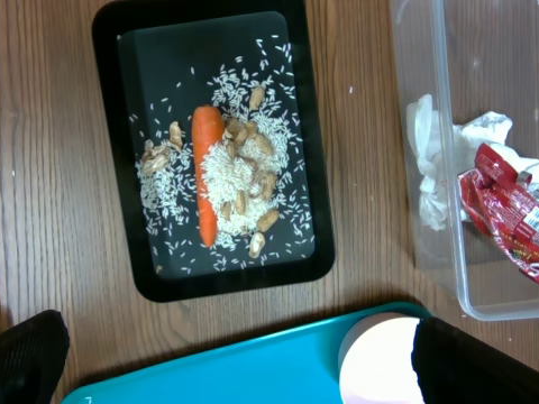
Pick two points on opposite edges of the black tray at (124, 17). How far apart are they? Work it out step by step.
Real span ≈ 20.1 cm
Edges: (114, 155), (317, 127)
Span in the image = √((317 − 114)² + (155 − 127)²) = 205 px
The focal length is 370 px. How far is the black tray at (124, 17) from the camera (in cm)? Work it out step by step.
Depth = focal length × real span / span in the image = 370 × 20.1 / 205 = 36.3 cm
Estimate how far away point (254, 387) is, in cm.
38.2
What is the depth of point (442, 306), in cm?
38.2
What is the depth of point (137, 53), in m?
0.350
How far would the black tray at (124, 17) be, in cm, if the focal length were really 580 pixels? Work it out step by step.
Depth = focal length × real span / span in the image = 580 × 20.1 / 205 = 56.9 cm
